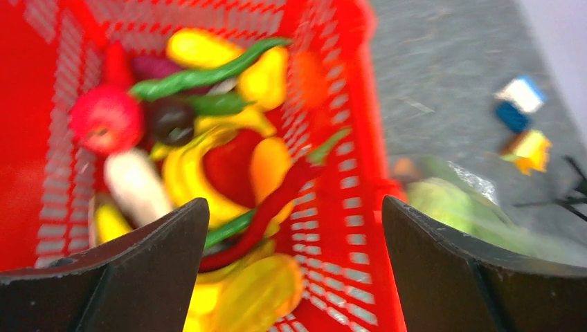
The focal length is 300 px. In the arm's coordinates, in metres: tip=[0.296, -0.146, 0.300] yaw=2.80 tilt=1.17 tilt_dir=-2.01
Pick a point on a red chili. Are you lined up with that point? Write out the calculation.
Red chili: pixel (306, 169)
Spot straight below the gripper: (256, 230)
Offset right in the image ≈ 0.040 m
Offset up in the image ≈ 0.054 m
Image right, in the arm's axes = (cos(yaw), sin(yaw)) = (cos(2.80), sin(2.80)) = (-0.942, 0.335)
Image up, in the arm's axes = (-sin(yaw), cos(yaw)) = (-0.335, -0.942)
Move = offset right · image right + offset up · image up = 0.040 · (-0.942, 0.335) + 0.054 · (-0.335, -0.942) = (-0.056, -0.037) m
Target = tip + move = (0.296, -0.146) + (-0.056, -0.037) = (0.240, -0.183) m
Distance to move = √((-0.056)² + (-0.037)²) = 0.067 m
Lined up (within 0.02 m)? 0.067 ≥ 0.02, so no
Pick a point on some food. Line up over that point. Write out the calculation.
Food: pixel (106, 124)
Spot straight below the gripper: (256, 230)
Offset right in the image ≈ -0.167 m
Offset up in the image ≈ 0.111 m
Image right, in the arm's axes = (cos(yaw), sin(yaw)) = (cos(2.80), sin(2.80)) = (-0.942, 0.335)
Image up, in the arm's axes = (-sin(yaw), cos(yaw)) = (-0.335, -0.942)
Move = offset right · image right + offset up · image up = -0.167 · (-0.942, 0.335) + 0.111 · (-0.335, -0.942) = (0.120, -0.161) m
Target = tip + move = (0.296, -0.146) + (0.120, -0.161) = (0.416, -0.307) m
Distance to move = √(0.120² + (-0.161)²) = 0.201 m
Already lined up (within 0.02 m)? 0.201 ≥ 0.02, so no
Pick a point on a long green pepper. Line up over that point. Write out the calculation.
Long green pepper: pixel (151, 89)
Spot straight below the gripper: (256, 230)
Offset right in the image ≈ -0.135 m
Offset up in the image ≈ 0.176 m
Image right, in the arm's axes = (cos(yaw), sin(yaw)) = (cos(2.80), sin(2.80)) = (-0.942, 0.335)
Image up, in the arm's axes = (-sin(yaw), cos(yaw)) = (-0.335, -0.942)
Move = offset right · image right + offset up · image up = -0.135 · (-0.942, 0.335) + 0.176 · (-0.335, -0.942) = (0.068, -0.211) m
Target = tip + move = (0.296, -0.146) + (0.068, -0.211) = (0.364, -0.357) m
Distance to move = √(0.068² + (-0.211)²) = 0.222 m
Already lined up (within 0.02 m)? 0.222 ≥ 0.02, so no
